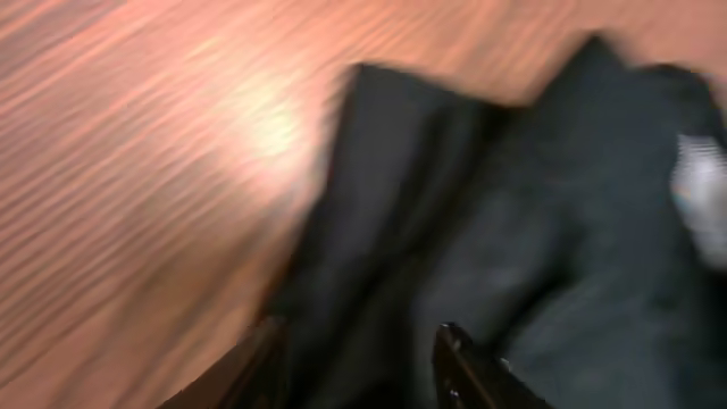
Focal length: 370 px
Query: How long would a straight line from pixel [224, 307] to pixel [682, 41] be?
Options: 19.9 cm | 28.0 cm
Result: 28.0 cm
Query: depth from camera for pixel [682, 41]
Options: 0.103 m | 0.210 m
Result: 0.210 m
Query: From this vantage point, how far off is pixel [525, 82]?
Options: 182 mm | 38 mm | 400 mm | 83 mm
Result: 182 mm
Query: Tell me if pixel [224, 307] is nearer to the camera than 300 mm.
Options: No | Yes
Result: Yes
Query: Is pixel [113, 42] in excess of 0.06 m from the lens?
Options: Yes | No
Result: Yes
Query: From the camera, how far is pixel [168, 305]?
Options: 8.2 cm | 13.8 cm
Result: 13.8 cm
